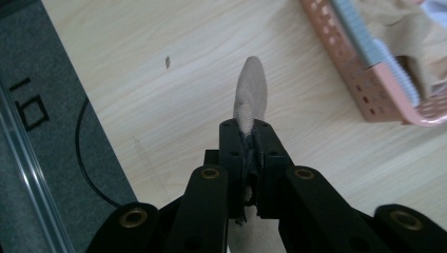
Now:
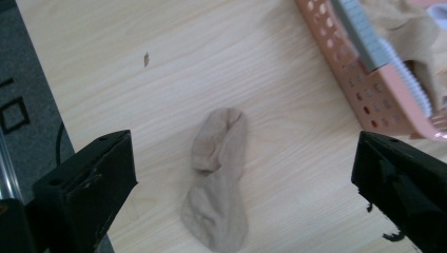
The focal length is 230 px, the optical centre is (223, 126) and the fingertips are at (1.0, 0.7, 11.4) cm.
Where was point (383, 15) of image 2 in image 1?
[380, 12]
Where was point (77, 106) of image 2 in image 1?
[110, 107]
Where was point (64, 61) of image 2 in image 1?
[96, 66]
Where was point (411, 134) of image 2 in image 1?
[402, 120]
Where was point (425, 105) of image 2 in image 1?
[413, 96]
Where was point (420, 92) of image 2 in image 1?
[409, 84]
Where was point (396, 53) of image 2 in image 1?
[389, 51]
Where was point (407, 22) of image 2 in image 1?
[402, 19]
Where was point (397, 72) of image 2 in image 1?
[390, 68]
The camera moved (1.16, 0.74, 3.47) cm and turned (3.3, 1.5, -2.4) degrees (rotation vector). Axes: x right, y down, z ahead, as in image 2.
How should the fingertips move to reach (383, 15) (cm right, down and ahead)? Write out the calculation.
In image 1: (380, 12)
Lens distortion: small
With the camera's turn undone = (380, 12) rotated by (-3.3, -1.5, 2.4) degrees = (372, 36)
Shift in y = 36 − 15 = 21 px
Pixels from centre = 36 − 126 = -90 px
Depth = (focal length × move down − pixels from centre × move ahead) / shift = (230 × 0.74 − (-90) × 3.47) / 21 = (170.2 − (-312.3)) / 21 = 482.5 / 21 = 23.0 cm
Right of the camera ≈ 16.2 cm
Down from the camera ≈ -11.3 cm
Offset = (right, down, depth) − fingertips = (16.2, -11.3, 23.0) − (1.0, 0.7, 11.4) = (15.2, -12.0, 11.6) cm
Between the fingers? no
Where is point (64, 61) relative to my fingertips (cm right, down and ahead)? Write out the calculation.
In image 1: (96, 66)
Lens distortion: small
With the camera's turn undone = (96, 66) rotated by (-3.3, -1.5, 2.4) degrees = (92, 74)
Shift in x = 92 − 64 = 28 px
Pixels from centre = 92 − 223 = -131 px
Depth = (focal length × move right − pixels from centre × move ahead) / shift = (230 × 1.16 − (-131) × 3.47) / 28 = (266.8 − (-454.57)) / 28 = 721.37 / 28 = 25.8 cm
Right of the camera ≈ -18.1 cm
Down from the camera ≈ -7.4 cm
Offset = (right, down, depth) − fingertips = (-18.1, -7.4, 25.8) − (1.0, 0.7, 11.4) = (-19.1, -8.1, 14.4) cm
Between the fingers? no
